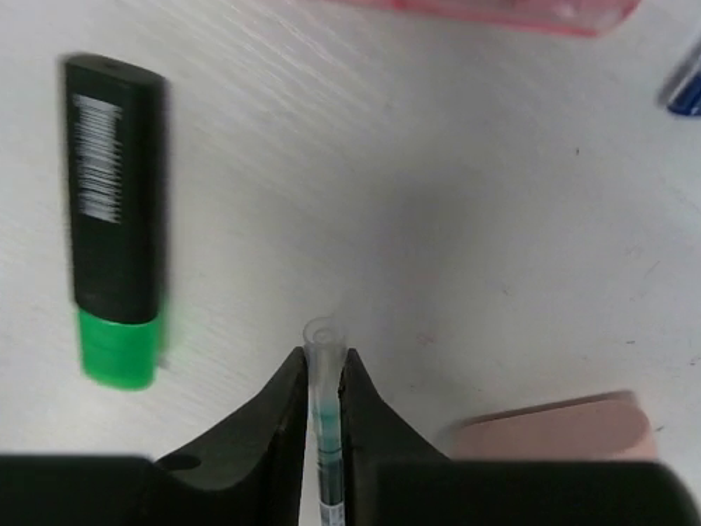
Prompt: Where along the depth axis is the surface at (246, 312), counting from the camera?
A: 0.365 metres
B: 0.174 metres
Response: B: 0.174 metres

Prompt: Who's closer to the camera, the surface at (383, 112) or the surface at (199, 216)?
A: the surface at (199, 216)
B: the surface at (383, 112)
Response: B: the surface at (383, 112)

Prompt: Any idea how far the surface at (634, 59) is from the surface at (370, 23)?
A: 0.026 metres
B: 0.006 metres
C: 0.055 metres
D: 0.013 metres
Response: C: 0.055 metres

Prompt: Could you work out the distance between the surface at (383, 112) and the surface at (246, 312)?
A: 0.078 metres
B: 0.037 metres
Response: A: 0.078 metres

